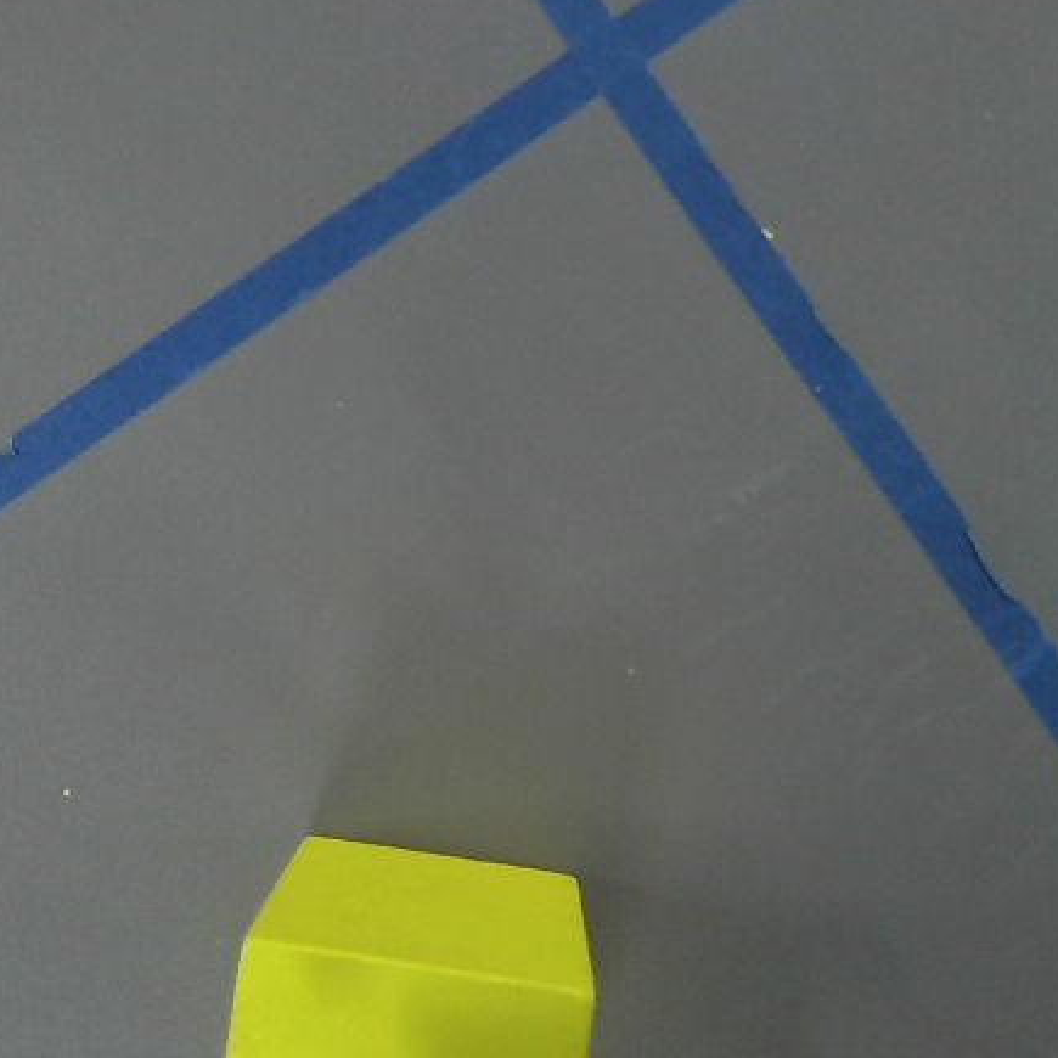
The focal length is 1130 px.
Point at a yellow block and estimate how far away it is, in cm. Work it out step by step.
Position in the image: (385, 949)
Endpoints: (244, 947), (584, 947)
Span in pixels = 584 - 244 = 340 px
Actual span ≈ 5.1 cm
Depth = focal length * actual span / span in pixels = 1130 * 5.1 / 340 = 16.9 cm
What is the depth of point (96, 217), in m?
0.209
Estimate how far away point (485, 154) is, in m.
0.210
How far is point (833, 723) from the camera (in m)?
0.211
